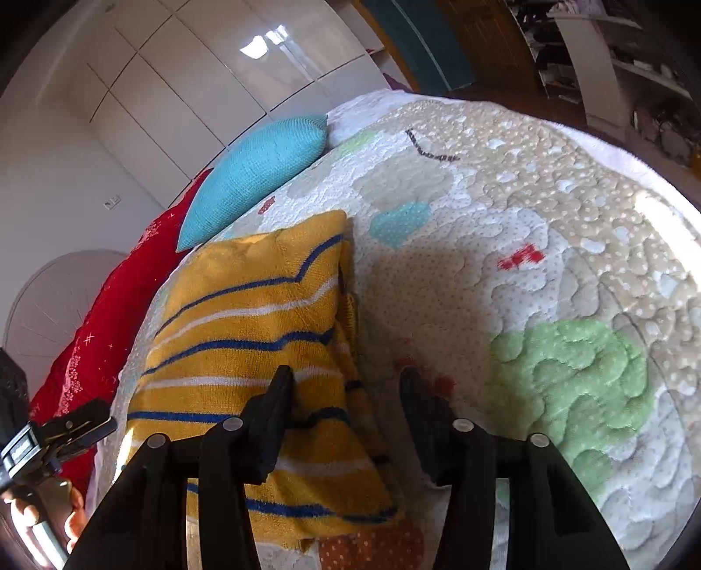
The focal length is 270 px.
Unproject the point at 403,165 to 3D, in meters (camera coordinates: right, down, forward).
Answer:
(0.059, -0.142, 0.251)

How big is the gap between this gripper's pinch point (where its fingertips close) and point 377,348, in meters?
0.027

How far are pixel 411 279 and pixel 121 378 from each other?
69.4cm

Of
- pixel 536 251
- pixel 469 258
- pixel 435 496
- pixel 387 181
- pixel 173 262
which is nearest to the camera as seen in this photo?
pixel 435 496

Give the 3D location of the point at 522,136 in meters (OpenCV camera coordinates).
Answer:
(0.158, -0.149, 0.169)

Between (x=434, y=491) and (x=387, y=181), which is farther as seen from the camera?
(x=387, y=181)

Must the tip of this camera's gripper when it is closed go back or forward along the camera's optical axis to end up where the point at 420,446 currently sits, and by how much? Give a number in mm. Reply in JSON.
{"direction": "back", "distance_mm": 54}

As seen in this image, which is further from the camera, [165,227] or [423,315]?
[165,227]

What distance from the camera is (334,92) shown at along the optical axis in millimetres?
1484

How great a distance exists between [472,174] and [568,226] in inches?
3.79

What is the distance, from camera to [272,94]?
1.446 metres

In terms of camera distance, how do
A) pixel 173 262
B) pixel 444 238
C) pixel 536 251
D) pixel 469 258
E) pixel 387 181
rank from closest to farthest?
pixel 536 251
pixel 469 258
pixel 444 238
pixel 387 181
pixel 173 262

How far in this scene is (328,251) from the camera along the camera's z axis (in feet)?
0.553

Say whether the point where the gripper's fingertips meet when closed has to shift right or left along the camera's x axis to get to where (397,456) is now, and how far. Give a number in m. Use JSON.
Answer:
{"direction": "right", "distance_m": 0.022}

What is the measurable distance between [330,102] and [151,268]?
1654 mm

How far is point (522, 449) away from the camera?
0.062m

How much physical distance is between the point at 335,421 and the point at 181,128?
2371 millimetres

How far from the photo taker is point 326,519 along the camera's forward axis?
2.85 inches

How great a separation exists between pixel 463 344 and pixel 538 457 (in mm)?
70

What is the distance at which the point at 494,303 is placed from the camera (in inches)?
4.73

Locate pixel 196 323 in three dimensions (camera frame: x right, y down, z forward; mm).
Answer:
(-93, 13, 150)

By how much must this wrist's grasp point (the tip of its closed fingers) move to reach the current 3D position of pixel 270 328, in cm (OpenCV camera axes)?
(-3.9, -2.3, 0.2)

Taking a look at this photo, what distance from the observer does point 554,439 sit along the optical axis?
0.070 metres

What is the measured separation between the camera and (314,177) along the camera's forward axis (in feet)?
1.225

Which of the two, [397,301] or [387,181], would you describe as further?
[387,181]

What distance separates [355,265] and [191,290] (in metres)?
0.136

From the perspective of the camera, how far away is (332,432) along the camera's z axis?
96mm
